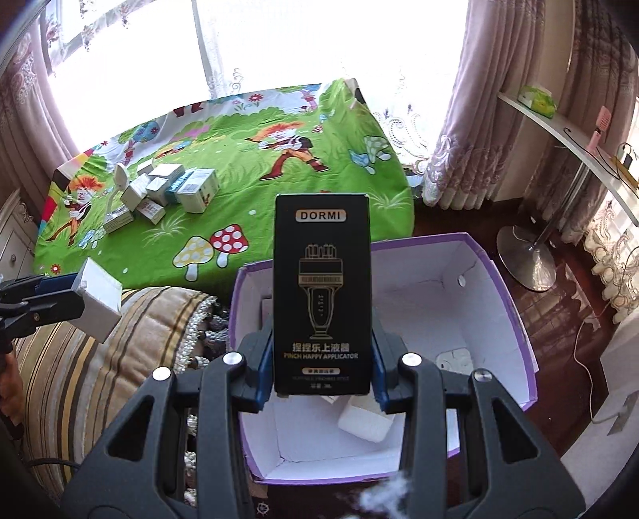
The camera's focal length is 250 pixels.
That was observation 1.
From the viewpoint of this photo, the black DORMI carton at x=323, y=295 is 9.0 cm away.
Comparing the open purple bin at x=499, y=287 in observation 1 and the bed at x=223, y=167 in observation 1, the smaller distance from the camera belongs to the open purple bin.
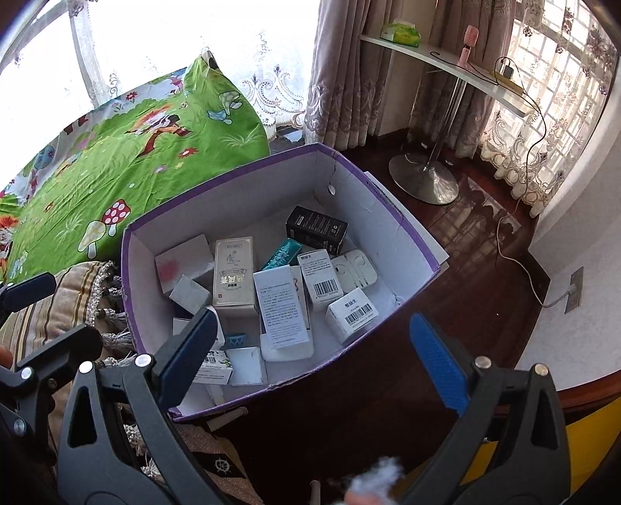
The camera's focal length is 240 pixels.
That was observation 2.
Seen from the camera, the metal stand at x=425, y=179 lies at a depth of 118.2 cm.
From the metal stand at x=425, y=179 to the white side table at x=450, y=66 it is 72.3 cm.
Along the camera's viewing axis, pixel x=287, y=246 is 32.4 cm out.
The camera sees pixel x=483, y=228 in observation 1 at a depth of 109.4 cm.
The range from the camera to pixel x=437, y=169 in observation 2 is 121.3 cm.
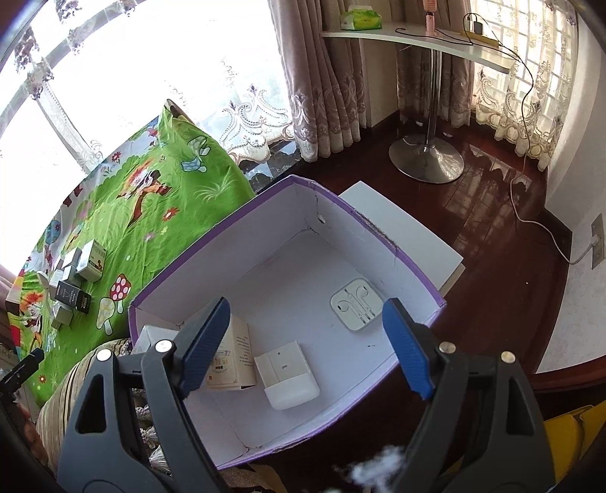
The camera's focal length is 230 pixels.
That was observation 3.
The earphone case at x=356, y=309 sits 28.5 cm from the camera.
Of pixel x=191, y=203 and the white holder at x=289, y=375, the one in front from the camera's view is the white holder at x=289, y=375.
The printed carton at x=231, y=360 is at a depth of 23.9 cm.
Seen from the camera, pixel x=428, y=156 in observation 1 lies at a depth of 104.4 cm.
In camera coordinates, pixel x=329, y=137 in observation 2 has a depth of 107.0 cm.
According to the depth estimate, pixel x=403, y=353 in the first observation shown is 8.3 cm from the camera.
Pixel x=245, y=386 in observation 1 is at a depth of 6.9 cm.
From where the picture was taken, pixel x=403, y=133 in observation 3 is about 127.6 cm away.
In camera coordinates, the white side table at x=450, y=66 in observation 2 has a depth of 51.5 cm.
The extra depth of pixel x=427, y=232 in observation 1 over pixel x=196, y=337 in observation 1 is 88.3 cm.
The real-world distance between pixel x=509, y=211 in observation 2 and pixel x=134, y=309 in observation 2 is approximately 174.2 cm.
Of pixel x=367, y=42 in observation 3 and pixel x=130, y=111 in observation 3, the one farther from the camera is pixel x=367, y=42 in observation 3.
